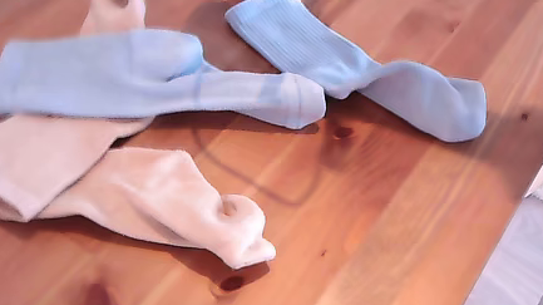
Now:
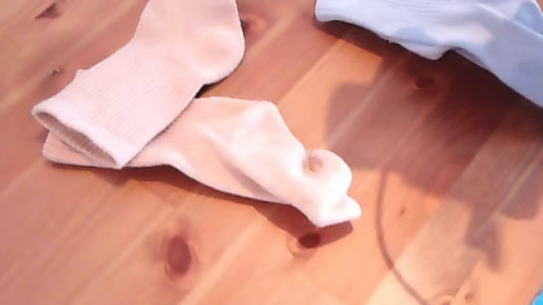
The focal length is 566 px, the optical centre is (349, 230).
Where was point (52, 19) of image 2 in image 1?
out of view
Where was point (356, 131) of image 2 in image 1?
[278, 177]
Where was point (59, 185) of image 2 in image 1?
out of view
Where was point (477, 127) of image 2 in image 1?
[392, 172]
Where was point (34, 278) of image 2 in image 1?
out of view
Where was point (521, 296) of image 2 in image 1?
out of view
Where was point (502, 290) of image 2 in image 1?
out of view
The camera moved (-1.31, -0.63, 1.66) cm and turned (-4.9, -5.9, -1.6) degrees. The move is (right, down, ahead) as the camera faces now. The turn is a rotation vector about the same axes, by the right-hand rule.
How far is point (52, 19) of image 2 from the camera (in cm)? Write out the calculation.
Same point in image 1: out of view, so can't triangulate
Estimated depth: about 42.7 cm
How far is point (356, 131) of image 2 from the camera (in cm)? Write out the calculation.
Same point in image 1: (278, 177)
Lens distortion: small
Without the rotation = (278, 177) rotated by (4.9, 5.9, 1.6) degrees = (338, 127)
Parallax in x = 338 - 356 = -18 px
Pixels from centre = 338 - 349 = -11 px
Depth = (focal length * move right - pixels from centre * move ahead) / parallax = (566 * (-1.31) - (-11) * 1.66) / (-18) = (-741.46 - (-18.26)) / (-18) = -723.2 / (-18) = 40.2 cm
